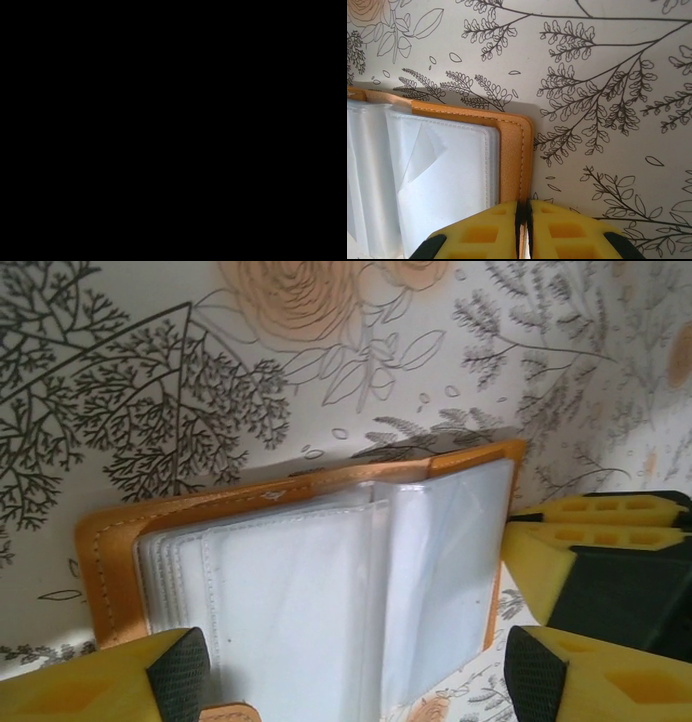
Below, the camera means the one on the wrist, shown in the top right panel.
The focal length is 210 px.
How would the gripper need to translate, in its own coordinates, for its tips to touch the card holder seen at (511, 156) (centimeters)?

0.5 cm left, 2.5 cm up and 0.5 cm forward, gripper frame.

